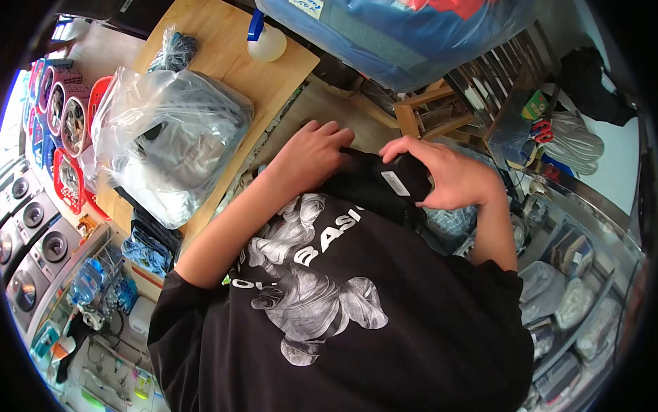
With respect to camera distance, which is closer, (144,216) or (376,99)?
(144,216)

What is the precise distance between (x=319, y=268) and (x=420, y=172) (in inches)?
8.26

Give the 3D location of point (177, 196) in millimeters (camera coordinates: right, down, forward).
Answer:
(-375, -22, 442)

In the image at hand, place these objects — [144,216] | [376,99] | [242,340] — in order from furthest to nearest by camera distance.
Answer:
[376,99]
[144,216]
[242,340]

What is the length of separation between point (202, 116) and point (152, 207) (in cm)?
27.7

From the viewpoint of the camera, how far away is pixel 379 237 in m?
0.225

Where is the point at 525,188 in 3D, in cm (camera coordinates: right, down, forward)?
(84.4, -7.4, 63.8)

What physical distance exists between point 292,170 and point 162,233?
662mm

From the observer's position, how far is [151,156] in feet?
1.246

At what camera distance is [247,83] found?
518mm

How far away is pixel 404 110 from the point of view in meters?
0.579

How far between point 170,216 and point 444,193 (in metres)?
0.632

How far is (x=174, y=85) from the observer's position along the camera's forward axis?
0.318 metres

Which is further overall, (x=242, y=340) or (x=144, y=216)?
(x=144, y=216)

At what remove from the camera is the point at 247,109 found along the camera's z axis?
1.551 feet

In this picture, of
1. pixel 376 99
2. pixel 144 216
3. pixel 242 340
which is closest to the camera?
pixel 242 340

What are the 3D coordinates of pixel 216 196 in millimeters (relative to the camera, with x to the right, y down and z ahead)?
(-382, -33, 665)

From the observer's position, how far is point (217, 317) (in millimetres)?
221

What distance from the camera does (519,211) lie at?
95.0 cm

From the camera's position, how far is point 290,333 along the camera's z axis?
172 millimetres

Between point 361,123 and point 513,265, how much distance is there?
130.3 centimetres

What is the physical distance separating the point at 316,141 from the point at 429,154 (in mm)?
163
